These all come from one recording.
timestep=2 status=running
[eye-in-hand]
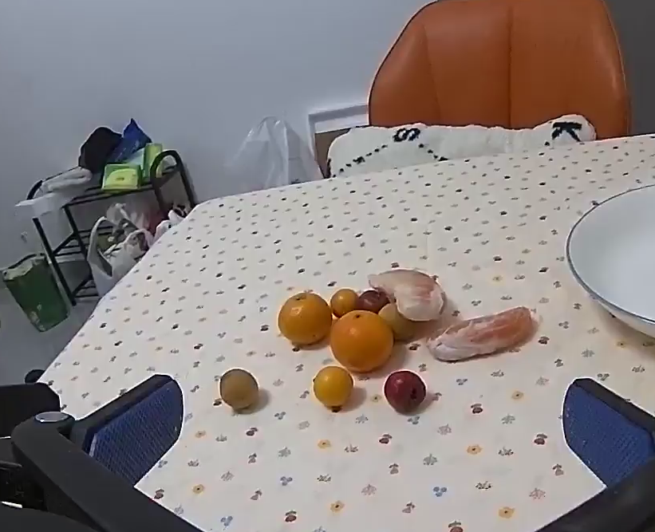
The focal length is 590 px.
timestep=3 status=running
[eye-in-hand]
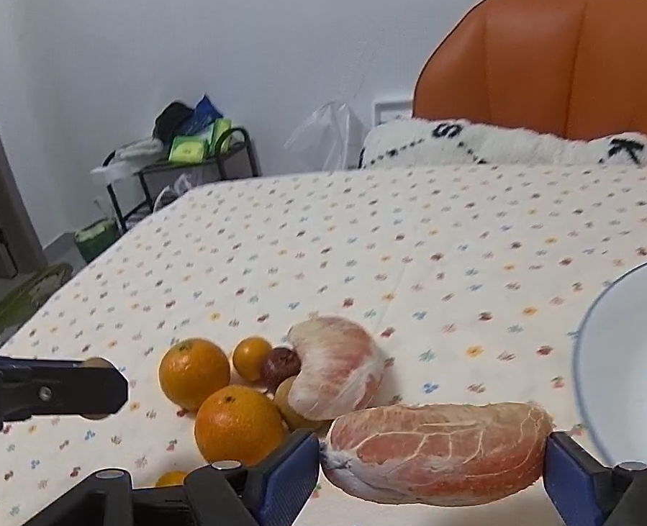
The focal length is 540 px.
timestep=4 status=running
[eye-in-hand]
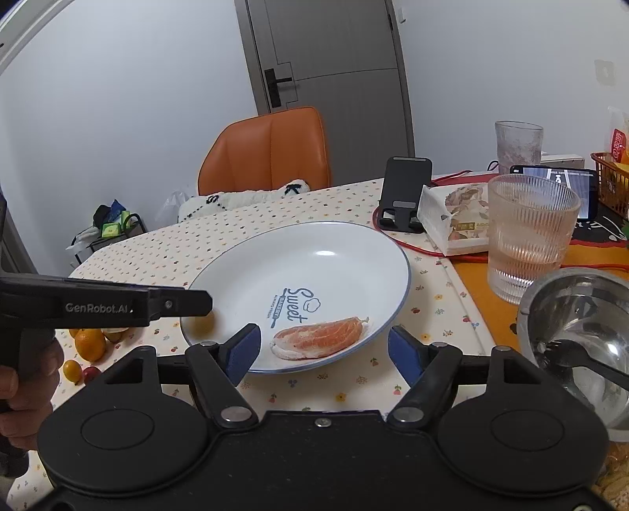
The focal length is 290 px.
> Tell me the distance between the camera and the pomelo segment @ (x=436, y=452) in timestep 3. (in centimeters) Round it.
12 cm.
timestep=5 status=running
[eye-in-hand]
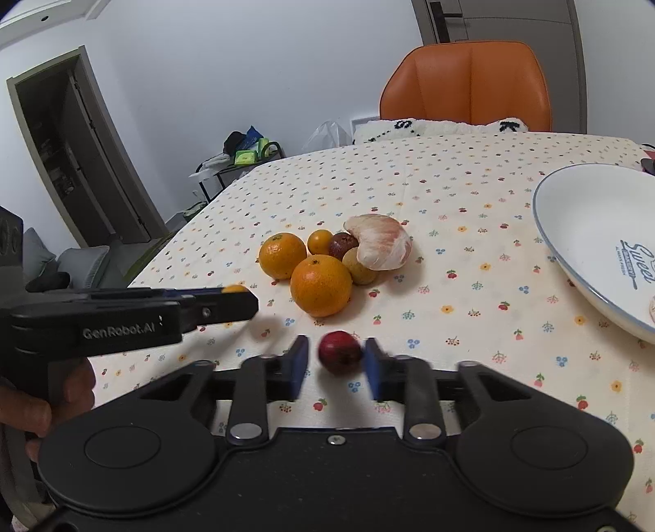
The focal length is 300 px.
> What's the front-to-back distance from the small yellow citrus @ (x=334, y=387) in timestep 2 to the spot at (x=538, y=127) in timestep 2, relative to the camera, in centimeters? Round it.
About 49 cm.
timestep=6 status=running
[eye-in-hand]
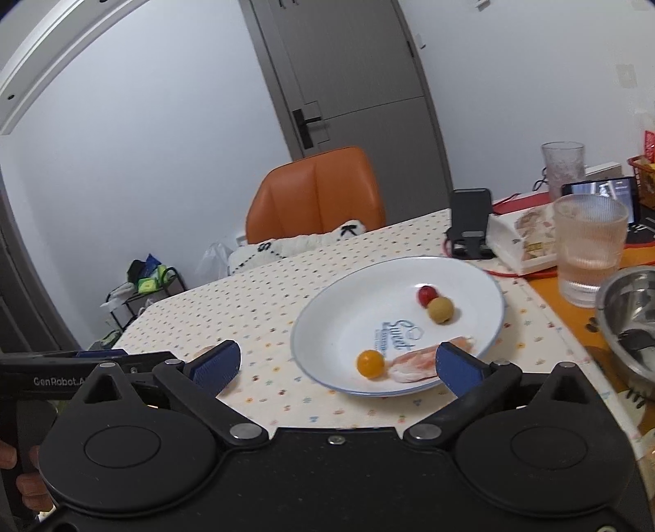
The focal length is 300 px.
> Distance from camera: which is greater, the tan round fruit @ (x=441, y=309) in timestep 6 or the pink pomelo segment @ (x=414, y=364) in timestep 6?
The tan round fruit sits farther back.
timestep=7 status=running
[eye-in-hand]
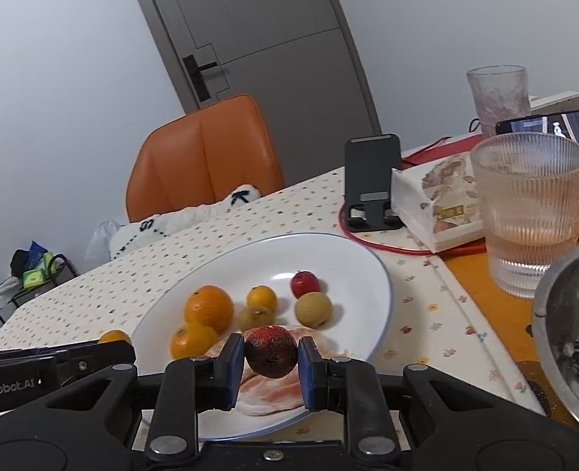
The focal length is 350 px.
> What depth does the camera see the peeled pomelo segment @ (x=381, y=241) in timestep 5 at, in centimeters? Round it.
20 cm or so.
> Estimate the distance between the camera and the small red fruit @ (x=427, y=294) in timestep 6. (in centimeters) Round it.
The depth is 31 cm.
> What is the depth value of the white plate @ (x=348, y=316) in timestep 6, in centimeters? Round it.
The camera is 34 cm from the white plate @ (x=348, y=316) in timestep 6.
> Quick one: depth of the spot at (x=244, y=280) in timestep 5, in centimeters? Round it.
I'd say 27 cm.
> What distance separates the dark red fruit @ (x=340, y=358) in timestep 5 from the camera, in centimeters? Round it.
The camera is 15 cm from the dark red fruit @ (x=340, y=358) in timestep 5.
